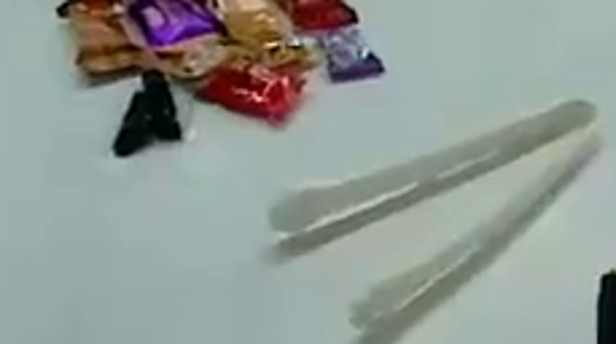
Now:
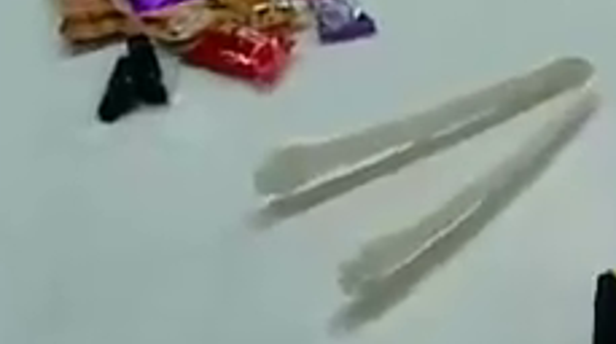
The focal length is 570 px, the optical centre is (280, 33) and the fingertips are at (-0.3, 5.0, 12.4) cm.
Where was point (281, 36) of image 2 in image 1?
[291, 74]
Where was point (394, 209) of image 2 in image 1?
[402, 249]
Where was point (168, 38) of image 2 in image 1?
[182, 75]
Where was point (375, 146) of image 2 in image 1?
[384, 187]
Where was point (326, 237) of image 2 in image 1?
[337, 275]
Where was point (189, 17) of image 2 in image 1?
[203, 53]
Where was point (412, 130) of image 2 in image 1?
[419, 171]
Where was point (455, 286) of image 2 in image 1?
[461, 321]
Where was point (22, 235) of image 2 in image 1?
[34, 259]
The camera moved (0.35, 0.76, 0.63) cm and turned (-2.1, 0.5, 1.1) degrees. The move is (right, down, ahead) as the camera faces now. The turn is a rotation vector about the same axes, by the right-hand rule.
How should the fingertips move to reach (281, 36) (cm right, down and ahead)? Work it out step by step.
In image 1: (291, 74)
Lens distortion: small
Without the rotation = (291, 74) rotated by (2.1, -0.5, -1.1) degrees = (287, 53)
Parallax in y = 53 − 36 = 17 px
Pixels from centre = 53 − 33 = 20 px
Depth = (focal length × move down − pixels from centre × move ahead) ÷ parallax = (570 × 0.76 − 20 × 0.63) ÷ 17 = (433.2 − 12.6) ÷ 17 = 420.6 ÷ 17 = 24.7 cm
Right of the camera = (x − centre x) × depth ÷ focal length = (281 − 280) × 24.7 ÷ 570 = 0.0 cm
Down from the camera = (y − centre y) × depth ÷ focal length = (36 − 33) × 24.7 ÷ 570 = 0.1 cm
From the fingertips = (right, down, depth) − fingertips = (0.0, 0.1, 24.7) − (-0.3, 5.0, 12.4) = (0.3, -4.9, 12.3) cm
Between the fingers? no
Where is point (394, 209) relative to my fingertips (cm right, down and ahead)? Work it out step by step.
In image 1: (402, 249)
Lens distortion: too large to triangulate
Depth ≈ 16.6 cm
Right of the camera ≈ 3.5 cm
Down from the camera ≈ 5.4 cm
From the fingertips = (right, down, depth) − fingertips = (3.5, 5.4, 16.6) − (-0.3, 5.0, 12.4) = (3.8, 0.4, 4.2) cm
Between the fingers? no
